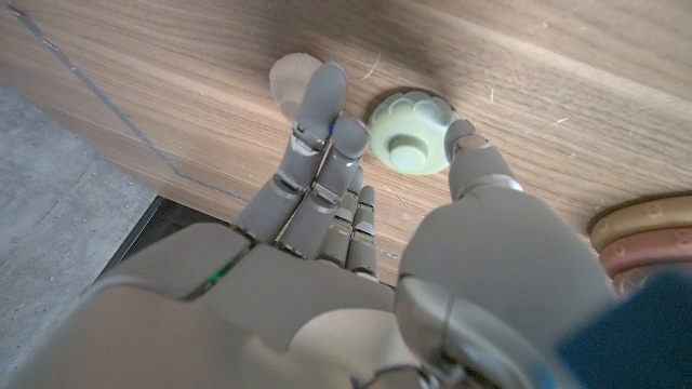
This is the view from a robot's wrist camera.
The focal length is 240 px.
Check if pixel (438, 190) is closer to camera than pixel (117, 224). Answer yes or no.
yes
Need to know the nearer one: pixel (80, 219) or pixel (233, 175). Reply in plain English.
It's pixel (233, 175).
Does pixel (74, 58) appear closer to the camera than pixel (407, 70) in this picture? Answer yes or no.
no
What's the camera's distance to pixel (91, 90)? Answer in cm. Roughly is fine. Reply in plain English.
Somewhere near 28 cm.
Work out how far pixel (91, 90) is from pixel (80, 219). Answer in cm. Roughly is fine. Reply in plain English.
Around 41 cm, point to point.
